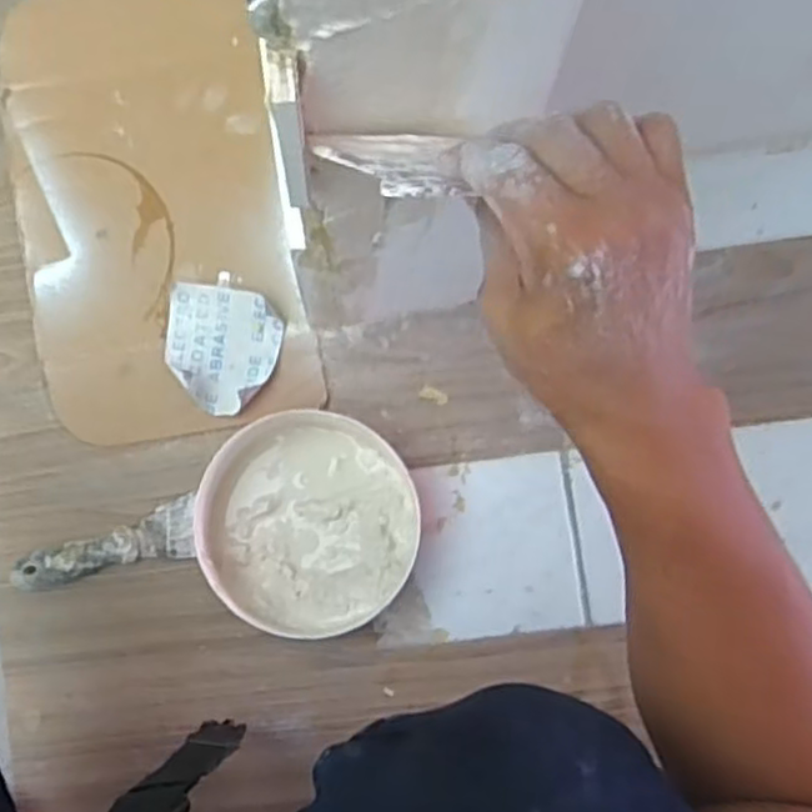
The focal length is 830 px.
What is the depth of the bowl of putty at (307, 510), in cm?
69.8
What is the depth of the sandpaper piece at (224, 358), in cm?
72.0
